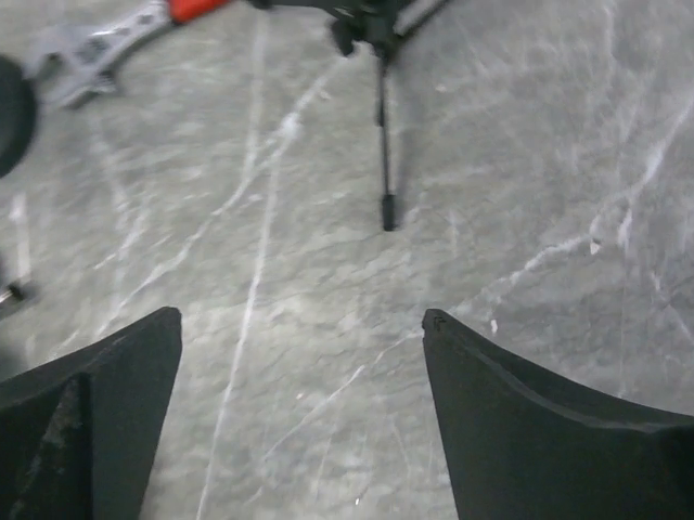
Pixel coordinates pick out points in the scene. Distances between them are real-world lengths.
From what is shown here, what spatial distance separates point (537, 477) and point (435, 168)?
0.25m

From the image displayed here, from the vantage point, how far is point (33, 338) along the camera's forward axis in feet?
1.14

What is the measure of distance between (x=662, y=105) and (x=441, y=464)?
24.6 cm

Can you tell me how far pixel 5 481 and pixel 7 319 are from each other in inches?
14.18

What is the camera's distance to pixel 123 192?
13.46 inches

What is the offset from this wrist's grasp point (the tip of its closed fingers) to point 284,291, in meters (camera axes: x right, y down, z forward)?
(-0.027, 0.003, 0.164)

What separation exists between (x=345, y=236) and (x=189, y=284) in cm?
11.6

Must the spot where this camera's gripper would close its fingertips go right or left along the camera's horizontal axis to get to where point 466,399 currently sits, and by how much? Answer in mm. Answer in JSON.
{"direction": "right", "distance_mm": 42}

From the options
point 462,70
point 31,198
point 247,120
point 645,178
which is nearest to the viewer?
point 645,178

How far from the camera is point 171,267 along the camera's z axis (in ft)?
1.08

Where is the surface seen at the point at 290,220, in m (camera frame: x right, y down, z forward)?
(-0.039, -0.027, 0.316)

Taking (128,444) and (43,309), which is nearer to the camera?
(128,444)

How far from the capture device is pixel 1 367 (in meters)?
0.35

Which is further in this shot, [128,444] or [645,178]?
[645,178]

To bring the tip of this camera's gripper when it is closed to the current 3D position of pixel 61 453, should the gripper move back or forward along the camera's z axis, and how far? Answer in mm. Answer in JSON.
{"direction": "back", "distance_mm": 69}

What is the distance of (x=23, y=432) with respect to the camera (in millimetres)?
69

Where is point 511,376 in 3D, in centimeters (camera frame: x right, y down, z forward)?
(3.1, 2.2, 9.2)

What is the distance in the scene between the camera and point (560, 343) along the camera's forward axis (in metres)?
0.28

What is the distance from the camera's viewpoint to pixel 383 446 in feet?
0.96

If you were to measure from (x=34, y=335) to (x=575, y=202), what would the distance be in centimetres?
39.2

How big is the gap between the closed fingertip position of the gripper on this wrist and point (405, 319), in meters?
0.16

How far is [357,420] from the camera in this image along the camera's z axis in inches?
11.70

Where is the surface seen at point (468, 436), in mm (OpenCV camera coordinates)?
(27, 39, 106)

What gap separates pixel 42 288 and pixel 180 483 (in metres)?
0.18

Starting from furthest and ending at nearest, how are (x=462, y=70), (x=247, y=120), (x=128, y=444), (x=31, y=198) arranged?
(x=31, y=198), (x=247, y=120), (x=462, y=70), (x=128, y=444)

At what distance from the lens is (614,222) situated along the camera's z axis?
0.919 feet

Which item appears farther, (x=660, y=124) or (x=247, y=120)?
(x=247, y=120)
